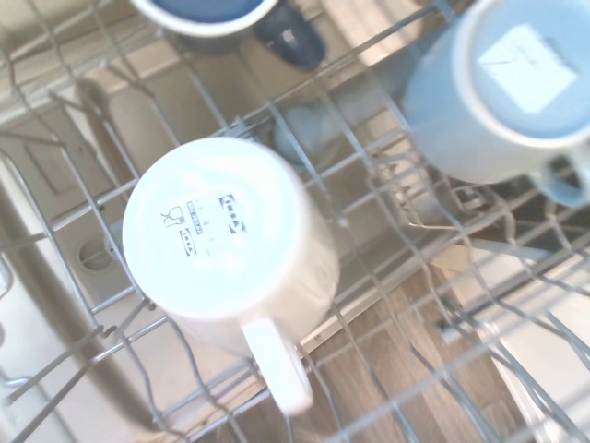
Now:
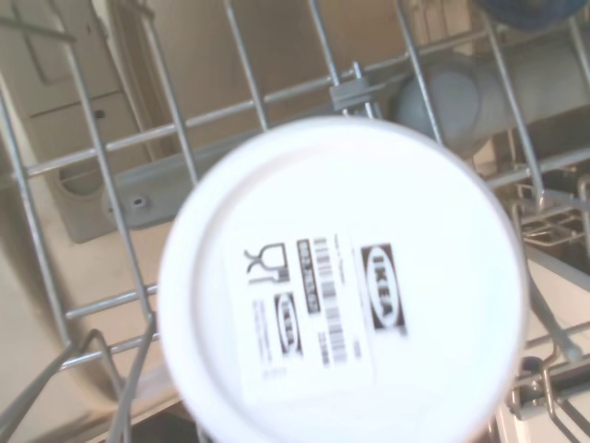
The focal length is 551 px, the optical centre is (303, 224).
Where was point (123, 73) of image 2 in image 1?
[113, 174]
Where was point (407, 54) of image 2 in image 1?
[266, 104]
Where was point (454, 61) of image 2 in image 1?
[299, 101]
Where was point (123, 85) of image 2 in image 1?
[114, 183]
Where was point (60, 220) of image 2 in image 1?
[86, 293]
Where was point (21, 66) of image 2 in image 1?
[38, 186]
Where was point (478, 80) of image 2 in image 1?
[314, 108]
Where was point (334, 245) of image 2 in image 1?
[207, 196]
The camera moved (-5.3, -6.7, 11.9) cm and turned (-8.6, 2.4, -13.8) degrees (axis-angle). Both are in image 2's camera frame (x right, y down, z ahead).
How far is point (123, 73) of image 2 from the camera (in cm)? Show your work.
In image 1: (113, 174)
Lens distortion: small
Corrected for the turn = (113, 174) rotated by (8.6, -2.4, 13.8) degrees = (109, 39)
Shift in y = 39 - 73 = -34 px
Pixels from centre = 39 - 224 = -185 px
Depth = (focal length * move down - pixels from centre * move ahead) / shift = (551 * (-6.7) - (-185) * 11.9) / (-34) = (-3691.7 - (-2201.5)) / (-34) = -1490.2 / (-34) = 43.8 cm
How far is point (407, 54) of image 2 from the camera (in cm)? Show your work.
In image 1: (266, 104)
Lens distortion: small
Corrected for the turn = (266, 104) rotated by (8.6, -2.4, 13.8) degrees = (282, 5)
Shift in x = 282 - 407 = -125 px
Pixels from centre = 282 - 303 = -21 px
Depth = (focal length * move right - pixels from centre * move ahead) / shift = (551 * (-5.3) - (-21) * 11.9) / (-125) = (-2920.3 - (-249.9)) / (-125) = -2670.4 / (-125) = 21.4 cm
